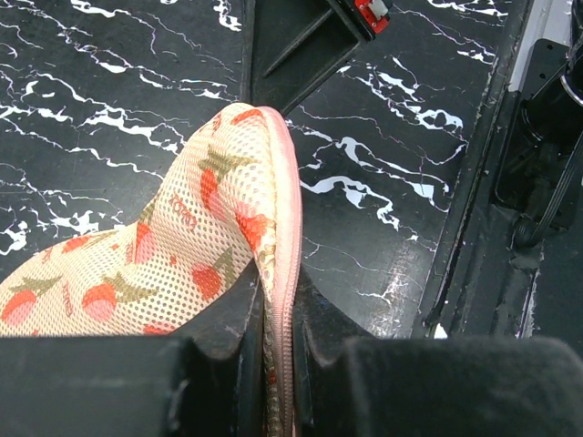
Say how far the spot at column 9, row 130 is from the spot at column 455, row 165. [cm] 40.0
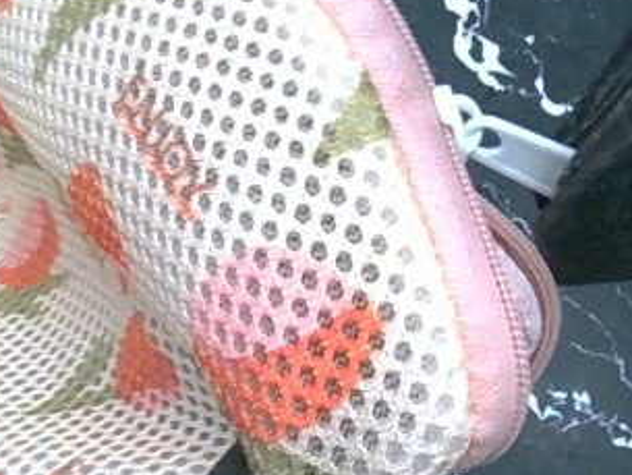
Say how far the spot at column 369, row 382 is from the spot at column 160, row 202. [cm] 3.8
